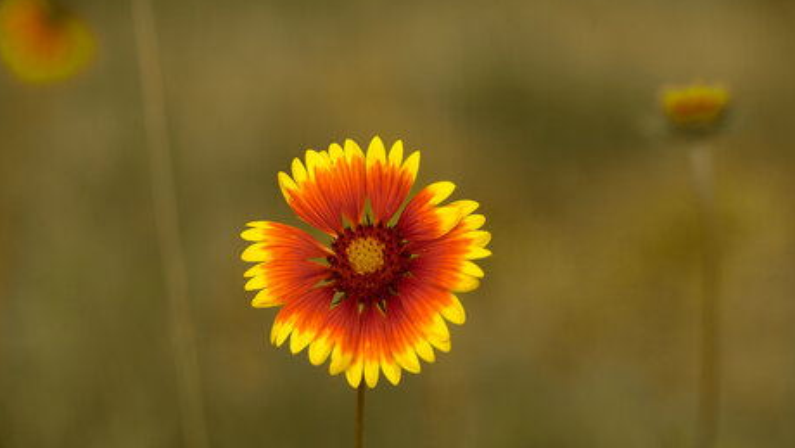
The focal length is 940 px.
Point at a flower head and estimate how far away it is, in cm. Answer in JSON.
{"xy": [365, 262], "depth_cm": 20.7}
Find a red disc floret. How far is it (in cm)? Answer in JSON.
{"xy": [374, 277], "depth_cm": 20.9}
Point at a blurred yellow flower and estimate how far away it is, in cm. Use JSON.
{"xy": [38, 35], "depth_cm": 44.2}
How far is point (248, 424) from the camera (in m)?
0.380
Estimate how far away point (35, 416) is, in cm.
36.8
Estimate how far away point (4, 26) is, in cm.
43.5
